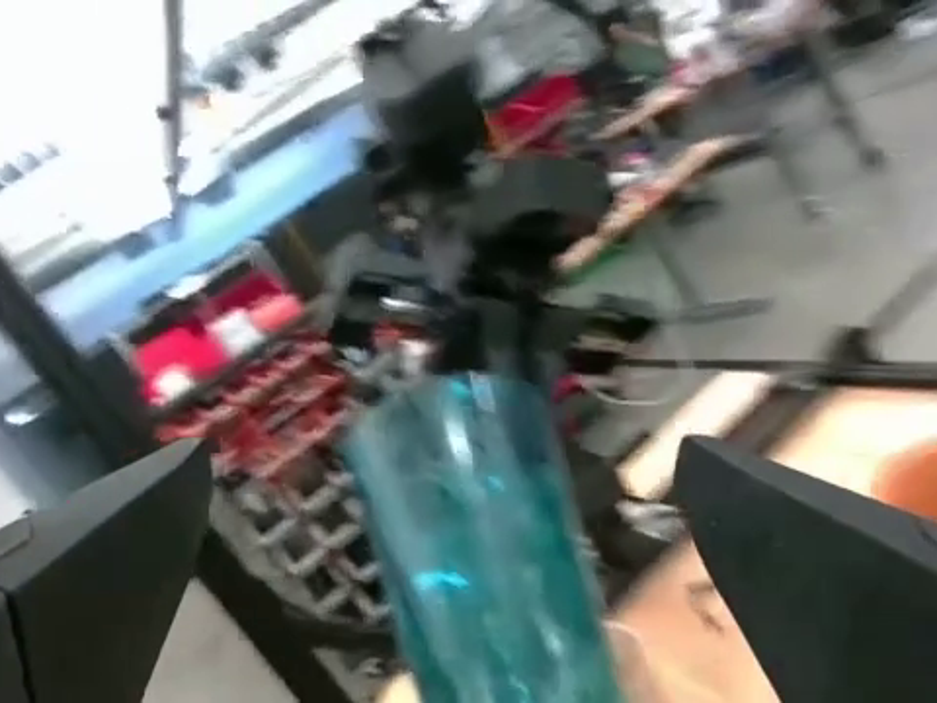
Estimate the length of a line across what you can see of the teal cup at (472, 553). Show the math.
Real size ≈ 7.9 cm
Opposite edges: (383, 579), (580, 523)
Size in the image = √((580 - 383)² + (579 - 523)²) = 205 px
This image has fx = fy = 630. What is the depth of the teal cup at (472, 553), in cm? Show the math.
Depth = focal length × real size / size in the image = 630 × 7.9 / 205 = 24.3 cm
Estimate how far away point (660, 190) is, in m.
2.717
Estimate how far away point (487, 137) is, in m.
0.348
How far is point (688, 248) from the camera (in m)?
4.078
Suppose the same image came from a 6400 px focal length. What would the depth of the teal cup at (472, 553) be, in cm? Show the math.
Depth = focal length × real size / size in the image = 6400 × 7.9 / 205 = 246.6 cm
